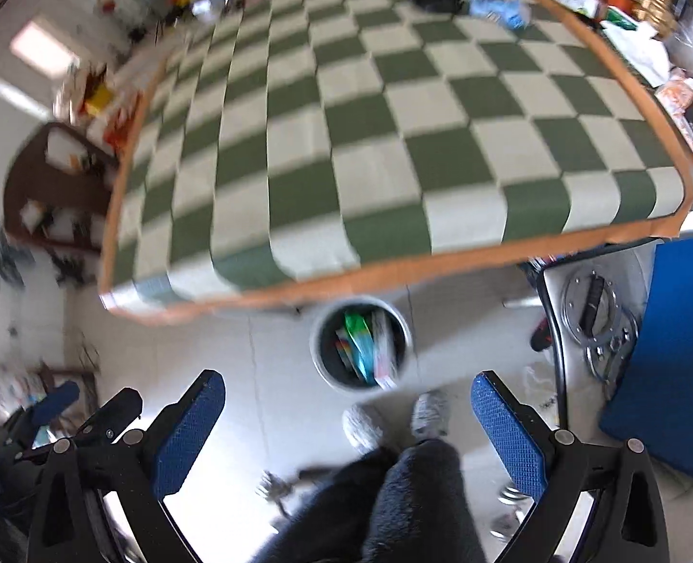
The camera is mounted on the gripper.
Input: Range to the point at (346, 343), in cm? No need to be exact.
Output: 79 cm
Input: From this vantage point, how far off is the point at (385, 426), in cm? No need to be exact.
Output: 85 cm
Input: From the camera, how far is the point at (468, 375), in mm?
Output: 860 mm
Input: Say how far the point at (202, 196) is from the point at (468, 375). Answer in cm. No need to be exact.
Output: 88 cm
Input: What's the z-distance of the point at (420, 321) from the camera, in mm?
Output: 932 mm
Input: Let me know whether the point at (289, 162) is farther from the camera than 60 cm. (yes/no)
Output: no
